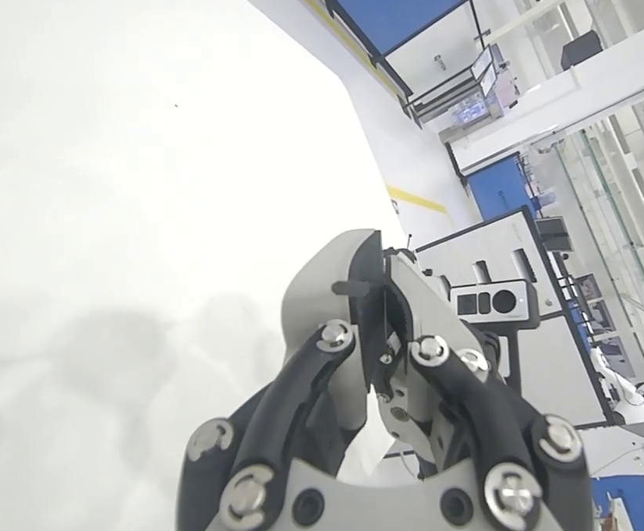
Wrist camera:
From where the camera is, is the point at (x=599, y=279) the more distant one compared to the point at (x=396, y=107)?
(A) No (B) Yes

(B) Yes

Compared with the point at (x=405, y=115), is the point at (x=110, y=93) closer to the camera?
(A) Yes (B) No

(A) Yes

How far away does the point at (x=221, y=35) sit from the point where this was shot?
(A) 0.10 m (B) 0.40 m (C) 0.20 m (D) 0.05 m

(B) 0.40 m

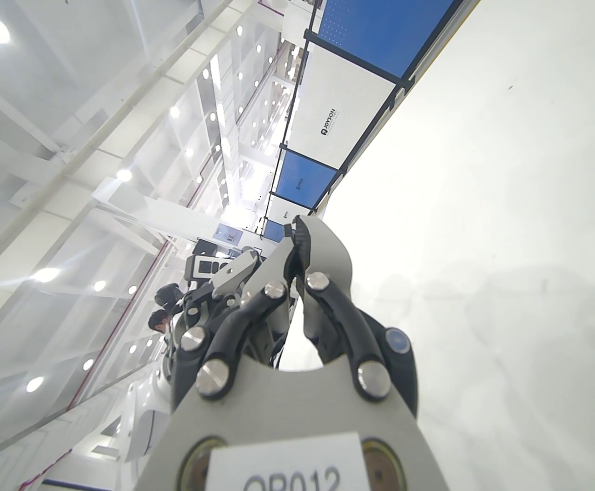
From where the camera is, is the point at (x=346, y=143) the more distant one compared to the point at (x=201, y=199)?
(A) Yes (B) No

(B) No

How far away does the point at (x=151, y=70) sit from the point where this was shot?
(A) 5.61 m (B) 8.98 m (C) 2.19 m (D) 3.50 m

(A) 5.61 m

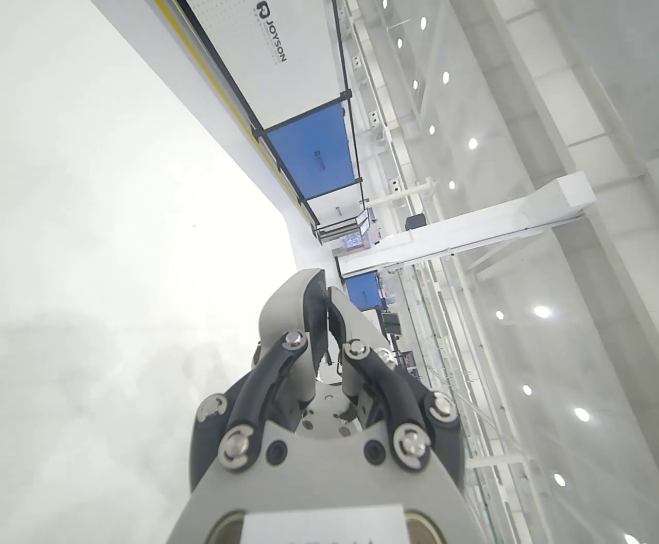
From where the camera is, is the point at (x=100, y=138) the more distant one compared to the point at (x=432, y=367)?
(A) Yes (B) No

(B) No

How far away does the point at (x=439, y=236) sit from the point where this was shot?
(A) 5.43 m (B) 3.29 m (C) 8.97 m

(B) 3.29 m

